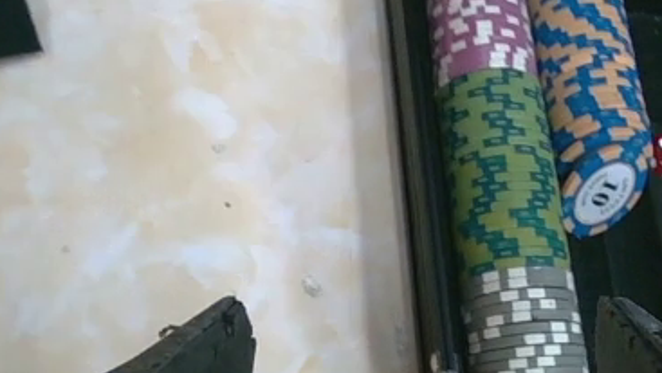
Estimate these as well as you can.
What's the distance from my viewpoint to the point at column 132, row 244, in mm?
275 millimetres
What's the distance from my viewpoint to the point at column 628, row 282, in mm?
291 millimetres
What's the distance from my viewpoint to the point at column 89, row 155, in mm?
286 millimetres
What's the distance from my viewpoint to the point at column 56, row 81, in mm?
295 millimetres
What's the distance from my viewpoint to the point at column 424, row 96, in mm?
286 millimetres
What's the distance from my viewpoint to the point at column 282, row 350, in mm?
269 millimetres
